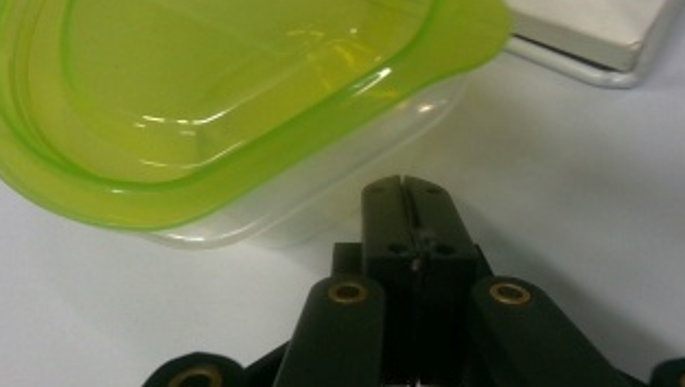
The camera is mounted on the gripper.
> How much distance separates the camera from the point at (86,176)? Give it in mm. No need to be exact.
139 millimetres
> I'd like the distance from the camera to the point at (95,16). Give it in mm. No need to be exact.
178 millimetres
> How far does the camera sit from the point at (370,294)? Give it in mm. No need to be exact.
72 millimetres
> distance from camera to the point at (583,180)? Give it in mm. No need to be exact.
118 millimetres
